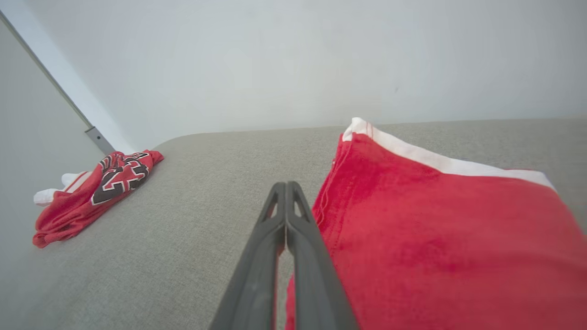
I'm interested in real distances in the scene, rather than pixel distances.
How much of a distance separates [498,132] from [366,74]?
0.26 meters

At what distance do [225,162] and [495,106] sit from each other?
18.08 inches

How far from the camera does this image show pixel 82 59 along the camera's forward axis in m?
0.74

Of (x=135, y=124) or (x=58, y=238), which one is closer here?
(x=58, y=238)

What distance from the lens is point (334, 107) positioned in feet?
1.60

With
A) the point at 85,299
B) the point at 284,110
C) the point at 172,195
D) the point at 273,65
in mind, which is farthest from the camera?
the point at 284,110

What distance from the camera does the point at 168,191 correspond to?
0.32 metres

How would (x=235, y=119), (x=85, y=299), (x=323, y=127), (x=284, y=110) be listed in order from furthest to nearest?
(x=235, y=119) → (x=284, y=110) → (x=323, y=127) → (x=85, y=299)

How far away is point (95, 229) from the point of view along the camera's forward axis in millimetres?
311

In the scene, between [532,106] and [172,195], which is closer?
[172,195]

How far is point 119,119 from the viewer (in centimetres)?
90.0

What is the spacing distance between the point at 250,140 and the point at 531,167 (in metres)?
0.34

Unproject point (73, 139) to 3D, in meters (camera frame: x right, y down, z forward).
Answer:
(-0.866, -0.164, 0.839)

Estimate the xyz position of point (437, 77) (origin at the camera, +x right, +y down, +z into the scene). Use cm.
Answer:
(24.9, -17.9, 37.4)

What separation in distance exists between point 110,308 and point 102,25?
0.81m

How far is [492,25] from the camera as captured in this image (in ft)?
0.99

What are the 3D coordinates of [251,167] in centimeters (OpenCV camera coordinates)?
(-5.5, -1.7, 29.4)

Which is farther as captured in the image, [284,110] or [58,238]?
[284,110]

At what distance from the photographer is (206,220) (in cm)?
24.0

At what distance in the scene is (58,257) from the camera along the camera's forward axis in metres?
0.30

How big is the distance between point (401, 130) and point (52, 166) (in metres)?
1.16

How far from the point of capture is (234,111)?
613 millimetres

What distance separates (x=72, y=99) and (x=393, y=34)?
1126mm
